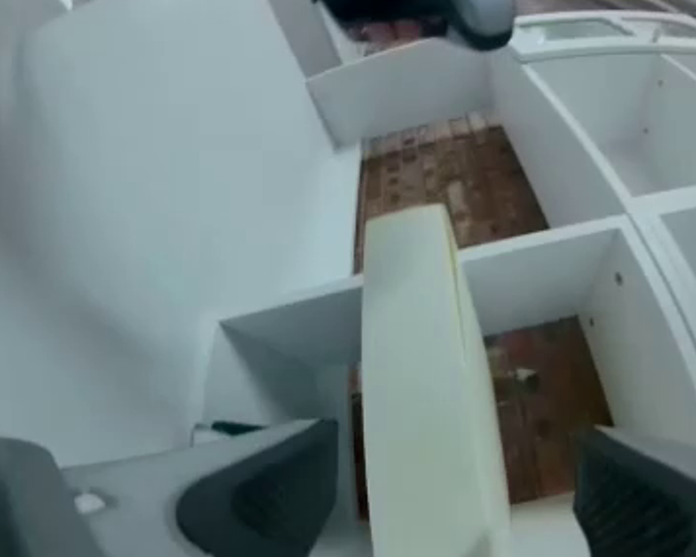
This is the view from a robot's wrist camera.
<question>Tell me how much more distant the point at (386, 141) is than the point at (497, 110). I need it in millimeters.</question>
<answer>309 millimeters</answer>
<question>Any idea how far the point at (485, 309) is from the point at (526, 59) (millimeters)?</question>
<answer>507 millimeters</answer>
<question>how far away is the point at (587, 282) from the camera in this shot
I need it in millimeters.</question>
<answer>297 millimeters</answer>
